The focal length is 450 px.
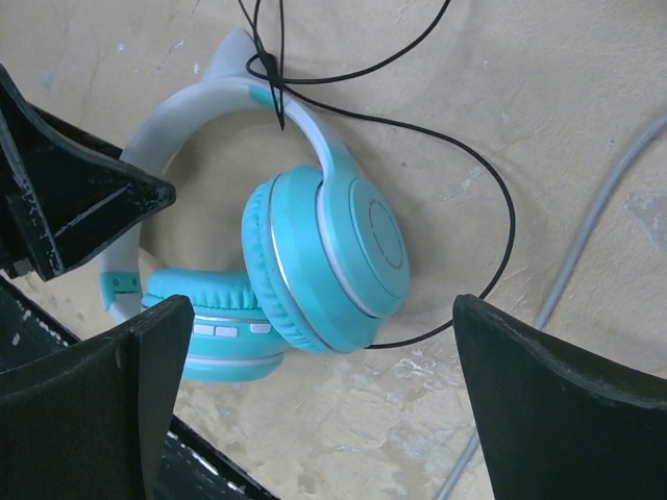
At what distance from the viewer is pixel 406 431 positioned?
249 millimetres

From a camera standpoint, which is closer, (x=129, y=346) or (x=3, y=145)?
(x=129, y=346)

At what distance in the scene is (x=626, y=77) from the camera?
194 mm

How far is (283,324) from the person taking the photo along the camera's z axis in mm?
190

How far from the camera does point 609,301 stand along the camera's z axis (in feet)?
0.668

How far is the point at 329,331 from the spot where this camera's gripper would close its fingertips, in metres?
0.044

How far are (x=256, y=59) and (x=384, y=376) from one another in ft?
0.652

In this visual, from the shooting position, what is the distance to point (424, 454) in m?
0.246

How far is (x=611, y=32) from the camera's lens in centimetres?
19.5

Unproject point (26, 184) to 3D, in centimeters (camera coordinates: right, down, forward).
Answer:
(-12.9, -2.7, 18.7)

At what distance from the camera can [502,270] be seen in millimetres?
221

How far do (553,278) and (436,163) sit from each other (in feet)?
0.260

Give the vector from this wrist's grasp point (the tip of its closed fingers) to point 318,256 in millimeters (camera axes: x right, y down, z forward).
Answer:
(-2, -15, 35)

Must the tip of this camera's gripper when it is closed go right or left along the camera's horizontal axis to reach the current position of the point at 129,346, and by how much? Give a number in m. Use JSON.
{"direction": "left", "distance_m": 0.043}

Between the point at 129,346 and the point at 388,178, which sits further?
the point at 388,178

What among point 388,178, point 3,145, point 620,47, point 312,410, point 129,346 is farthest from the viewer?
point 312,410

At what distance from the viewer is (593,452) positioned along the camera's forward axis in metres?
0.072

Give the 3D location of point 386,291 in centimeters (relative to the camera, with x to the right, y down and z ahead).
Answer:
(2.3, 1.8, 19.5)

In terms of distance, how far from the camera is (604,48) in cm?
19.7

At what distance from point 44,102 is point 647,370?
0.436 m

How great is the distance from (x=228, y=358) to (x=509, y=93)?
7.17 inches

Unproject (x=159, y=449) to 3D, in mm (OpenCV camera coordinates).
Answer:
(-47, 54, 120)

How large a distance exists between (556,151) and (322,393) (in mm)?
181

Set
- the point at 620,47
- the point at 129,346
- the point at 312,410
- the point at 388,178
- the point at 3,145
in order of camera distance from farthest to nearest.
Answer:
the point at 312,410 → the point at 388,178 → the point at 620,47 → the point at 3,145 → the point at 129,346

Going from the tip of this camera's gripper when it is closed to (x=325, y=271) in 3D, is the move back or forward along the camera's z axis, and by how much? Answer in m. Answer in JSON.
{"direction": "forward", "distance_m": 0.035}

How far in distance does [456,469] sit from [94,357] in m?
0.211

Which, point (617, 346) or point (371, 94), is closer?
point (617, 346)
